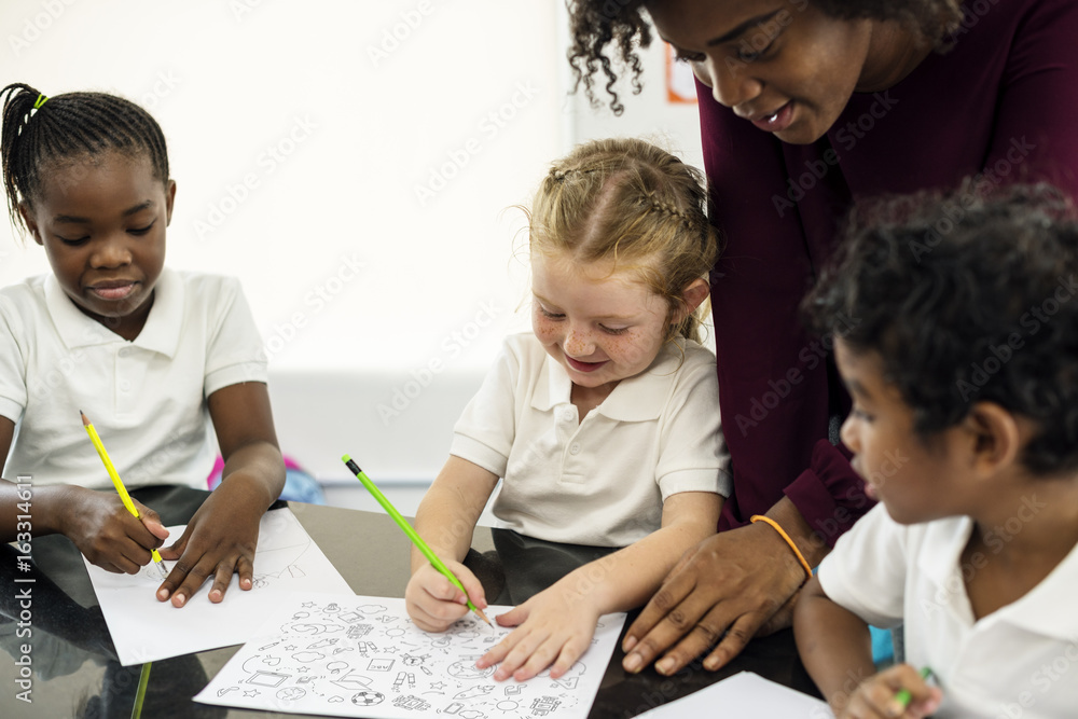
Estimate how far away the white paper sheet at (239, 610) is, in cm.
102.9
